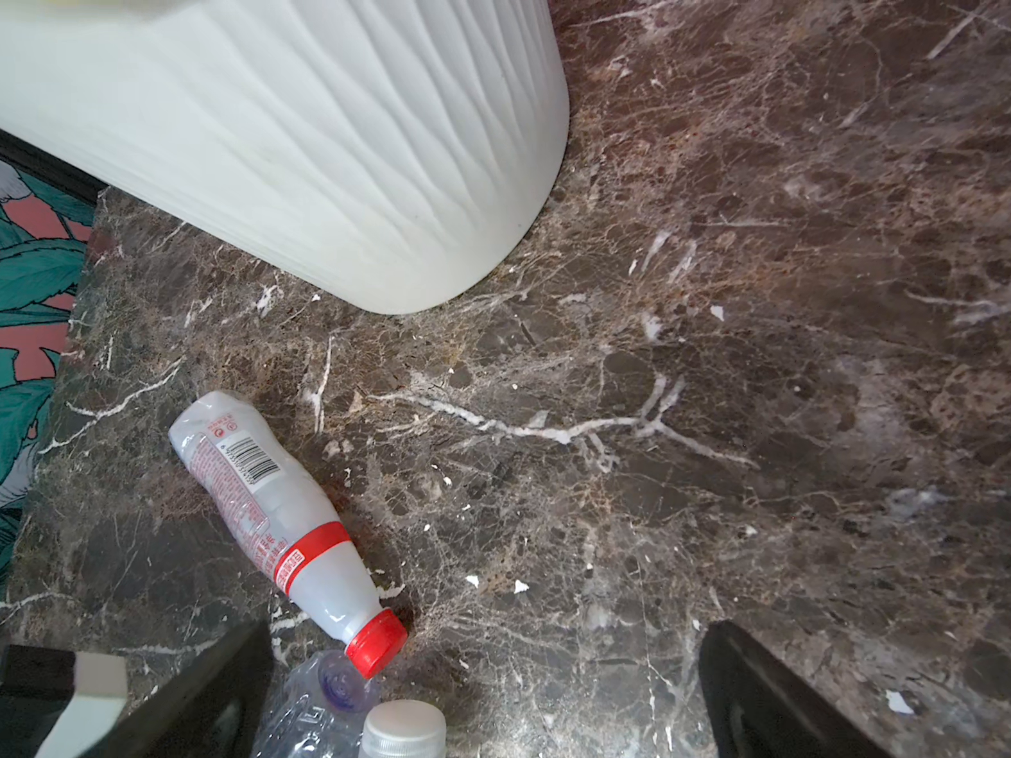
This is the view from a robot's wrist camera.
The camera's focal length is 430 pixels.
Question: I need the length of the red-capped bottle. Give it in m. Answer in JSON.
Answer: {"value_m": 0.202}

